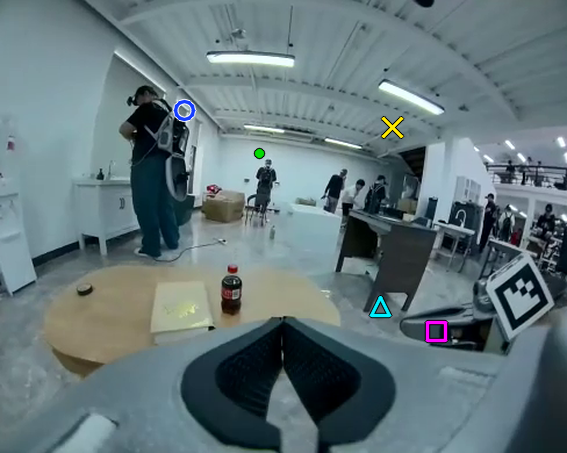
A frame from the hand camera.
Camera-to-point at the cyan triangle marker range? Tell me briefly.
1.38 meters from the camera.
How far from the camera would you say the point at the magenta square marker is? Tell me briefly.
0.15 meters from the camera.
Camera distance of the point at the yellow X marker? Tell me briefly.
Roughly 3.73 meters from the viewpoint.
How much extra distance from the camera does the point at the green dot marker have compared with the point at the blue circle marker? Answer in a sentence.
The point at the green dot marker is 1.84 meters farther back.
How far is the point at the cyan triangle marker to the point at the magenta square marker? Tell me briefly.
1.53 meters or so.
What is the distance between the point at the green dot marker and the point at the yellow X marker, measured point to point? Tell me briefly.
3.81 meters or so.
